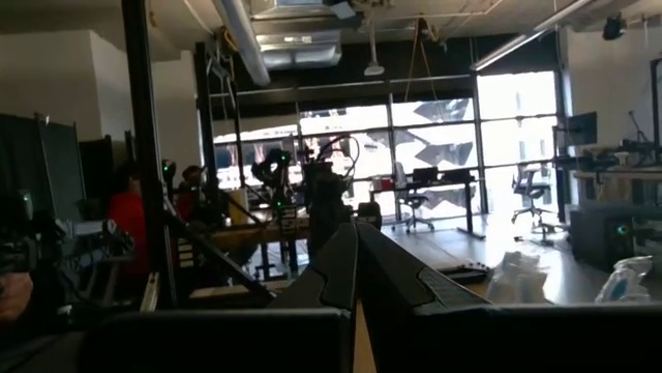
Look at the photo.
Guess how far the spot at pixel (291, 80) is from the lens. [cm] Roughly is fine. 455 centimetres
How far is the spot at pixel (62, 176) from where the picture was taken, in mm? 2921 millimetres
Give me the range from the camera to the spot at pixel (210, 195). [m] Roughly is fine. 1.90 metres
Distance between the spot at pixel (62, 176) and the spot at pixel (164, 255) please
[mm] 2998 millimetres
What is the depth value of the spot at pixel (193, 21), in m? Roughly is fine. 3.59 metres
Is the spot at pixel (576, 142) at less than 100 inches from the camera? no
